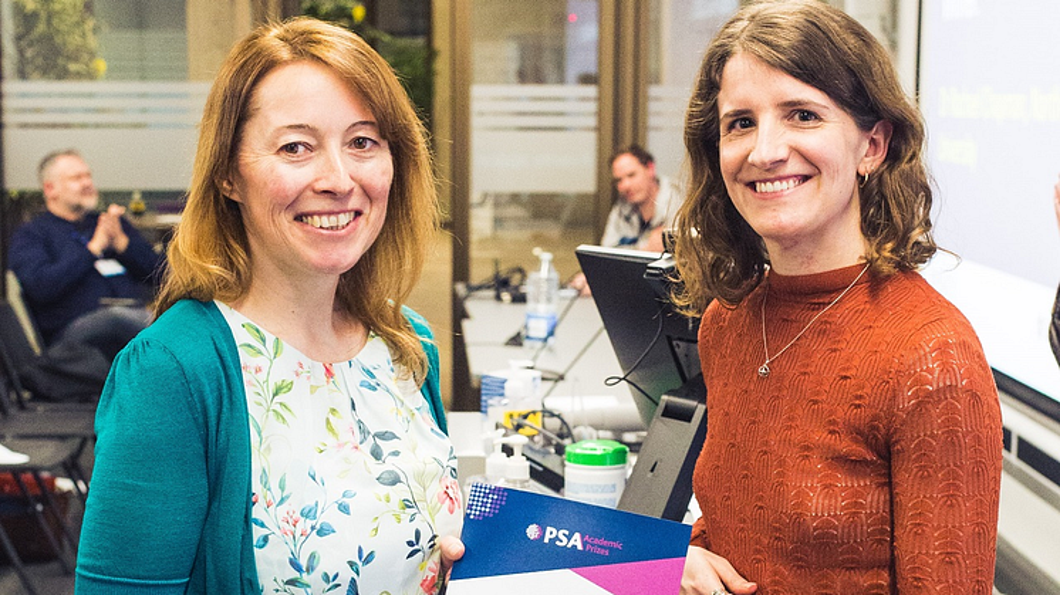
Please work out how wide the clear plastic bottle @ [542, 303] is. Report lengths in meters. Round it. Best guess: 0.07 m.
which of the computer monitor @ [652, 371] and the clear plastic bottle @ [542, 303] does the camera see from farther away I'd go with the clear plastic bottle.
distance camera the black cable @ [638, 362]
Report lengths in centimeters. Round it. It's about 223 cm away.
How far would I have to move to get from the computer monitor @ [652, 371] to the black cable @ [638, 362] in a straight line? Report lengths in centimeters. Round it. Approximately 2 cm.
